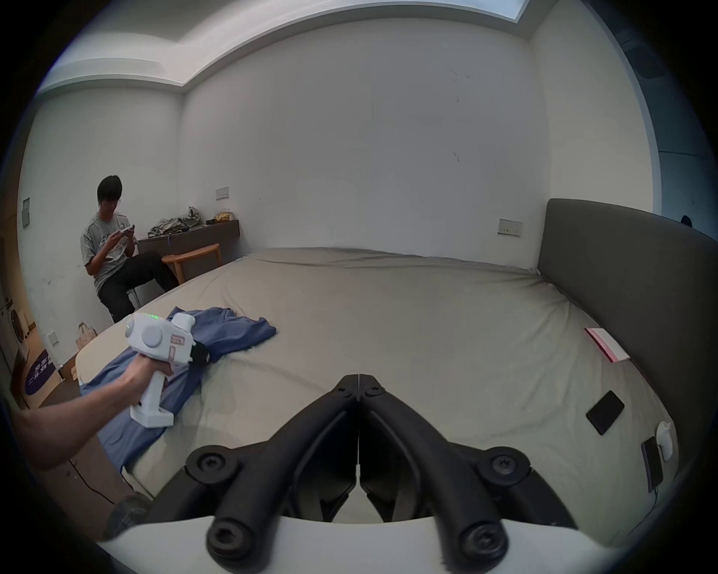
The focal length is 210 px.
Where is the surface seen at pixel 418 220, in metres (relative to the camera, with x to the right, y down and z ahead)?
(0.360, -0.411, 1.224)

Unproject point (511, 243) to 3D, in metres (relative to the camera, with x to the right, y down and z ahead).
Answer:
(0.972, -0.279, 1.111)

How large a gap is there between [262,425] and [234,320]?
35.1 cm

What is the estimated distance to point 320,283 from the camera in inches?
35.10

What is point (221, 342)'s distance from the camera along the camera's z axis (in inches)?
18.26

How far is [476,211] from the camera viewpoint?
3.638 ft

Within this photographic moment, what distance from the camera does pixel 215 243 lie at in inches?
52.26

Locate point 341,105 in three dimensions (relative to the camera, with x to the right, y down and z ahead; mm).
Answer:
(-113, -1170, 1030)

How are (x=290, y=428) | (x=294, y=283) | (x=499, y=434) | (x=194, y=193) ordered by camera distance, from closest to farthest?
(x=290, y=428), (x=499, y=434), (x=294, y=283), (x=194, y=193)

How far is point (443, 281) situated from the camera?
909 millimetres

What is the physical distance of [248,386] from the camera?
37.8 centimetres

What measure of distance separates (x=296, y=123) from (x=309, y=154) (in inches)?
10.60

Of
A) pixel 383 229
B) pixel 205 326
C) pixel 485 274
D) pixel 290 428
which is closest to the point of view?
pixel 290 428

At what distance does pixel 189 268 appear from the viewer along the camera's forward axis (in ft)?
3.552

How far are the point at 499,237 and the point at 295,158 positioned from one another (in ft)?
4.692

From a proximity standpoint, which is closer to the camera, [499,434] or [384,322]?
[499,434]

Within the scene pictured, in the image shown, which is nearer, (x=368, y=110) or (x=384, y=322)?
(x=384, y=322)

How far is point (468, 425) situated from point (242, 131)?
208.6 centimetres

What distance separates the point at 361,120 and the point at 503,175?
92.9 cm

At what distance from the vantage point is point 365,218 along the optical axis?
4.261 feet

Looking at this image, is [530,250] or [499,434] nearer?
[499,434]

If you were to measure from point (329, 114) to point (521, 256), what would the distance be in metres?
1.547

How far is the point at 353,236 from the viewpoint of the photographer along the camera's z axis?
1363mm
